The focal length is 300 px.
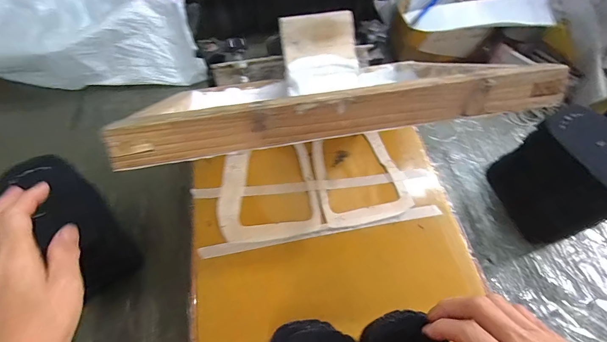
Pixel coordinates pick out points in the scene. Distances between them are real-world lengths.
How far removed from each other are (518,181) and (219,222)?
42.8 centimetres

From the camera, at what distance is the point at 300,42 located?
41.8 cm

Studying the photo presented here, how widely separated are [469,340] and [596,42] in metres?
0.542

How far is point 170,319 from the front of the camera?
15.62 inches

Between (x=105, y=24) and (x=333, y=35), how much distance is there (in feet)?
1.347

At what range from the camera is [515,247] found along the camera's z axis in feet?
1.442

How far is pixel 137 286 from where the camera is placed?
423 mm

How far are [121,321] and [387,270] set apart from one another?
353mm

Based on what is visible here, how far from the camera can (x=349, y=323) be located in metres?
0.359

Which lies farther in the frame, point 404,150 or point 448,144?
point 448,144

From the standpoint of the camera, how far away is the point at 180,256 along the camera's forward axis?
44.0 cm

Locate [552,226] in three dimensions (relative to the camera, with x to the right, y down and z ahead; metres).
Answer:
(0.328, 0.073, 0.400)

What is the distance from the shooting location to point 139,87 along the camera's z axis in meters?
0.619

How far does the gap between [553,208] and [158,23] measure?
2.290 feet

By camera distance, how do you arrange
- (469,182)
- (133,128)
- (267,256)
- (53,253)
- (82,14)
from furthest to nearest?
(82,14)
(469,182)
(267,256)
(53,253)
(133,128)

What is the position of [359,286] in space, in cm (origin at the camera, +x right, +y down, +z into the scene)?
(7.1, 14.5, 38.4)

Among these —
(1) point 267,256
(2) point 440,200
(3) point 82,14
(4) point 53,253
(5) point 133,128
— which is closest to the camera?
(5) point 133,128

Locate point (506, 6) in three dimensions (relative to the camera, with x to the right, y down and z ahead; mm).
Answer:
(365, -296, 548)

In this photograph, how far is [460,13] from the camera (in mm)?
572

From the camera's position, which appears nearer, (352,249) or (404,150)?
(352,249)

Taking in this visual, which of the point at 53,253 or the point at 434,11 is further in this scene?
the point at 434,11

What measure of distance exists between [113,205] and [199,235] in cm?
18.9

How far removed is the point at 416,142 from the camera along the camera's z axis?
47.0 centimetres
